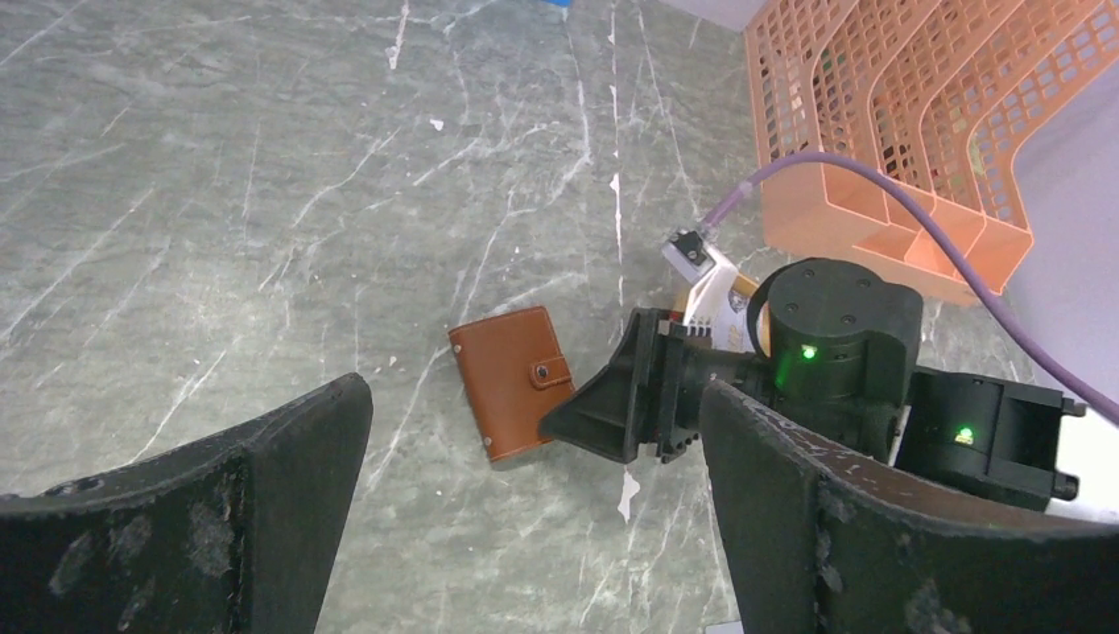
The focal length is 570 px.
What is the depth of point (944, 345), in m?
0.674
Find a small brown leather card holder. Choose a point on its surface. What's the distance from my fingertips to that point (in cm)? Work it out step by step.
Where the fingertips would meet: pixel (534, 387), depth: about 14.9 cm
Small brown leather card holder: pixel (511, 359), depth: about 43.6 cm
Forward = object depth - fingertip depth = 43.6 - 14.9 = 28.7 cm
Right of the fingertips: about -2.9 cm
Down from the fingertips: about 1.3 cm
Total distance = sqrt(forward^2 + right^2 + down^2) = sqrt(28.7^2 + (-2.9)^2 + 1.3^2) = 28.9 cm
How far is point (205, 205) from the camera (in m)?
0.411
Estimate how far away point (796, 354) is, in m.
0.285
